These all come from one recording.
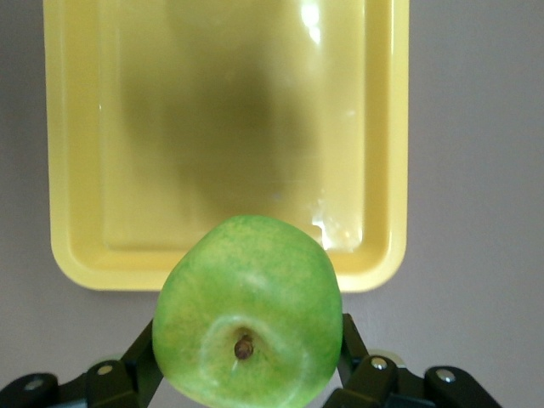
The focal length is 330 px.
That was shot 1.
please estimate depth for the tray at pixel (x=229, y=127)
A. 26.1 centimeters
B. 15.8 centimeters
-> A. 26.1 centimeters
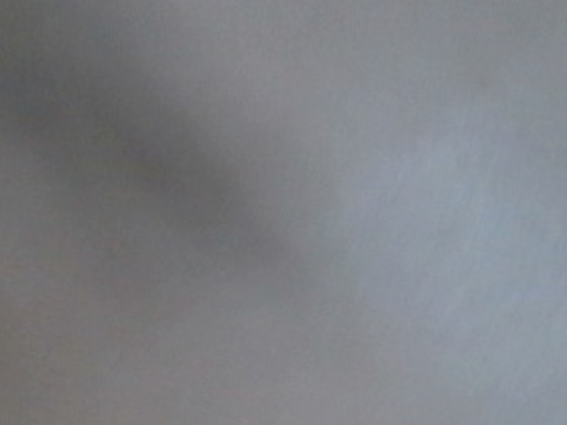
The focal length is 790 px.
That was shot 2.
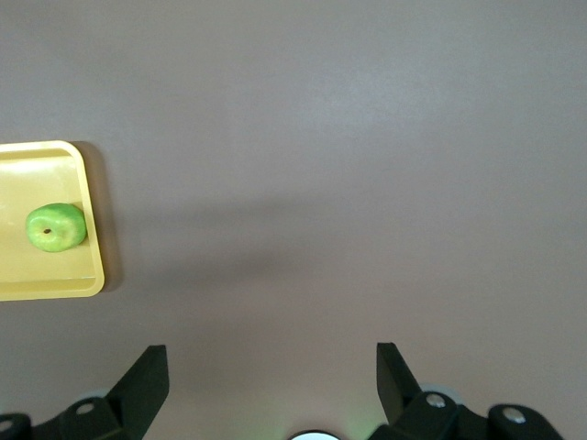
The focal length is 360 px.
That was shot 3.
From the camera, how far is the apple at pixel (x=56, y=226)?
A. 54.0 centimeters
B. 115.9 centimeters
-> A. 54.0 centimeters
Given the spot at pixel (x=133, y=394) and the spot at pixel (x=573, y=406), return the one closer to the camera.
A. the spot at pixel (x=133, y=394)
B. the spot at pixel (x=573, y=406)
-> A. the spot at pixel (x=133, y=394)
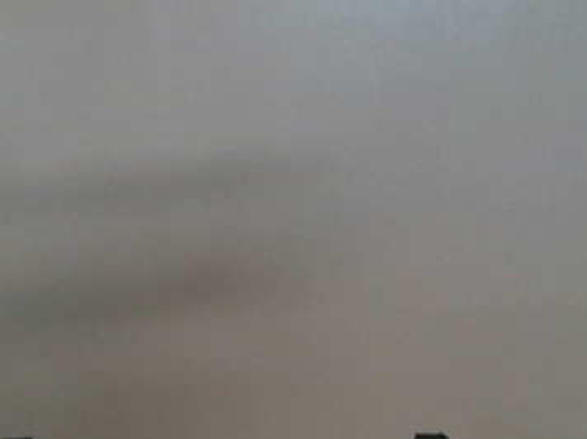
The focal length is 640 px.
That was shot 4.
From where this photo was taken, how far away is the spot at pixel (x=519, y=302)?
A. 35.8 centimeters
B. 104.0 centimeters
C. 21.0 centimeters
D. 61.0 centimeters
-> D. 61.0 centimeters
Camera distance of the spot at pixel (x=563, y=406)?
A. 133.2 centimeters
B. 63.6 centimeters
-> B. 63.6 centimeters
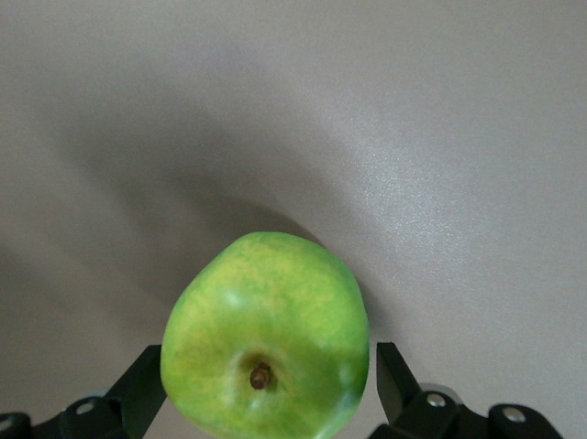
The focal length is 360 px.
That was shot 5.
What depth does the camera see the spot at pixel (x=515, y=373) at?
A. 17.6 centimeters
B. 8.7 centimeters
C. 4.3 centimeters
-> A. 17.6 centimeters
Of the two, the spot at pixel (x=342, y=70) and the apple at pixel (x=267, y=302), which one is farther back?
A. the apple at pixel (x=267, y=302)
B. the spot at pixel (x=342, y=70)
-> B. the spot at pixel (x=342, y=70)
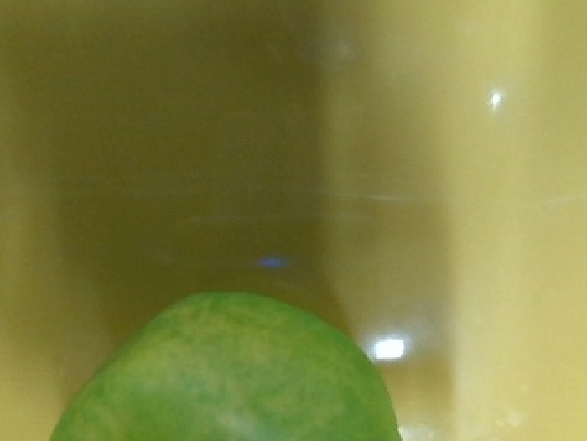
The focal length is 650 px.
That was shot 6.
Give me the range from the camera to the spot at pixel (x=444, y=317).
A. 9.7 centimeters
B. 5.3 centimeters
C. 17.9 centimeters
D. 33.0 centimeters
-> C. 17.9 centimeters
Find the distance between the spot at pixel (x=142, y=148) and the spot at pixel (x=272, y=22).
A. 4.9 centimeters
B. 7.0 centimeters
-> A. 4.9 centimeters
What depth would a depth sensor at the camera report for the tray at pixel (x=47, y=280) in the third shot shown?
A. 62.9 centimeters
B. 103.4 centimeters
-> A. 62.9 centimeters
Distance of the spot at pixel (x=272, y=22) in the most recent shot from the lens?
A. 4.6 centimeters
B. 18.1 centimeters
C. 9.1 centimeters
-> B. 18.1 centimeters
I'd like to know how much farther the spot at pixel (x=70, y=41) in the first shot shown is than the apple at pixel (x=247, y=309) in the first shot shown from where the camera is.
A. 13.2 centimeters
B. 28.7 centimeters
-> A. 13.2 centimeters
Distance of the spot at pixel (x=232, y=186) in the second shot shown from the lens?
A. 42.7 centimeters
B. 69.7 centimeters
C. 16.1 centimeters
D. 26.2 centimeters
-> A. 42.7 centimeters
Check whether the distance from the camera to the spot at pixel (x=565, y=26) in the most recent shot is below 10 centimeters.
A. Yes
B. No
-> B. No
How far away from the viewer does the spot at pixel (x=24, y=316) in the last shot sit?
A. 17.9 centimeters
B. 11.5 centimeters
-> A. 17.9 centimeters
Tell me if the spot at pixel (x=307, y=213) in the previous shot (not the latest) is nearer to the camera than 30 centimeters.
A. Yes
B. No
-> A. Yes
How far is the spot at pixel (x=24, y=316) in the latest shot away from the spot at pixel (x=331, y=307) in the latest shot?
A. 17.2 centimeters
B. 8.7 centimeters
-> B. 8.7 centimeters
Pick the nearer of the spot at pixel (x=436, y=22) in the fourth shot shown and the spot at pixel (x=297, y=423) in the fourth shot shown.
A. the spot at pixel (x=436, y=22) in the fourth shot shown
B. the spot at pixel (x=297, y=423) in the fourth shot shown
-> A. the spot at pixel (x=436, y=22) in the fourth shot shown
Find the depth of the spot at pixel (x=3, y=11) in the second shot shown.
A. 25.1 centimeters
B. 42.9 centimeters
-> B. 42.9 centimeters
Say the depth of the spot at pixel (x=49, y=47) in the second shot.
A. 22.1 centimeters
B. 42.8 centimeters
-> B. 42.8 centimeters
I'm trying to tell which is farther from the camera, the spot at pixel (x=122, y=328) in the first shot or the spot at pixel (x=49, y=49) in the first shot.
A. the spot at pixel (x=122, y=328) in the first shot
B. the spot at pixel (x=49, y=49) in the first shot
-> A. the spot at pixel (x=122, y=328) in the first shot
